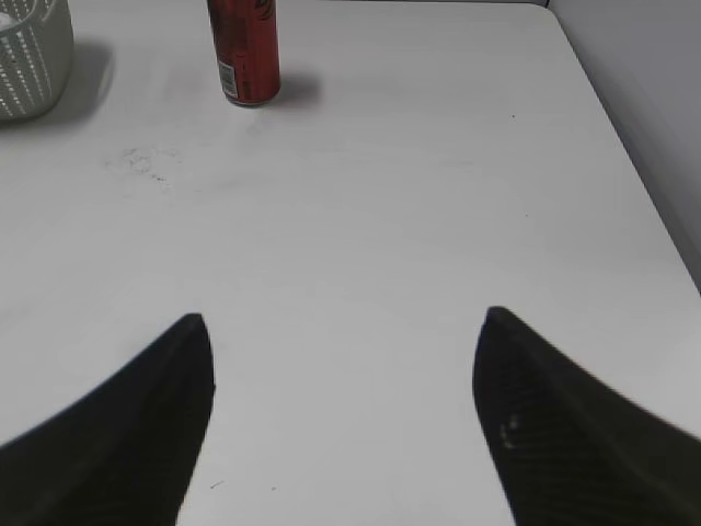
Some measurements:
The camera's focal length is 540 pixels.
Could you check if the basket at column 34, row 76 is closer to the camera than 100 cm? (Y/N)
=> Y
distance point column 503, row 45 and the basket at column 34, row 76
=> 45.4 cm
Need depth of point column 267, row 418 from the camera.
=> 32.4 cm
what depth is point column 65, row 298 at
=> 36.9 cm
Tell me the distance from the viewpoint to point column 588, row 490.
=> 7.2 cm
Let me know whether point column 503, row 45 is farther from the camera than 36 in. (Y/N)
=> N
